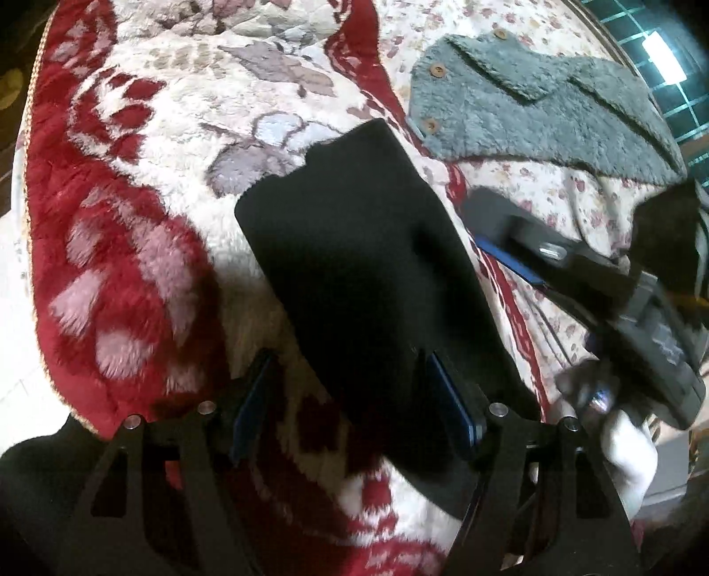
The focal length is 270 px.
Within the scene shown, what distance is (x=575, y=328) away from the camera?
0.41m

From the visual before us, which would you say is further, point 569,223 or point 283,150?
point 569,223

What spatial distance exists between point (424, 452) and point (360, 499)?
0.155 ft

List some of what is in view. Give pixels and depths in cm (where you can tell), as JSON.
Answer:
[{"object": "grey fleece garment", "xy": [531, 106], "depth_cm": 31.6}, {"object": "black pants", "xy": [363, 266]}, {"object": "flowered quilt", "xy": [575, 208], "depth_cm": 36.0}]

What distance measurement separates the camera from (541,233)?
9.3cm

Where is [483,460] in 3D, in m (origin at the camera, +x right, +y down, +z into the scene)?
(0.039, 0.050, 0.061)

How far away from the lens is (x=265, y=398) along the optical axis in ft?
0.30

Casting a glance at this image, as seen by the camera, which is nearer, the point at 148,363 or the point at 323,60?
the point at 148,363

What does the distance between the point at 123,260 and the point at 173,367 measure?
45 millimetres

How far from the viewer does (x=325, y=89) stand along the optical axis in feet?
0.74

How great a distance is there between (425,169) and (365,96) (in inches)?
6.24

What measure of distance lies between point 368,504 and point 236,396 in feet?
0.34

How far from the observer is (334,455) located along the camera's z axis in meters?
0.12

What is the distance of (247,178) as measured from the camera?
5.02 inches

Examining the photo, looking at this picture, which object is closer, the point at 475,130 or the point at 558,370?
the point at 475,130

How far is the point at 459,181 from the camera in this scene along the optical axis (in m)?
0.36

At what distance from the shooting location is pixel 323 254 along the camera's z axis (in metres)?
0.12

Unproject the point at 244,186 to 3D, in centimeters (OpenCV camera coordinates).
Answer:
(-5.4, -5.3, 12.4)
